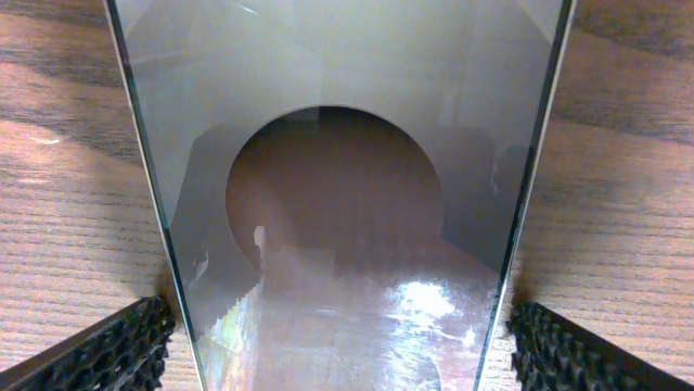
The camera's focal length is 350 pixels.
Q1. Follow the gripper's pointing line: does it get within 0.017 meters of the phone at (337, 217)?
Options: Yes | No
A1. No

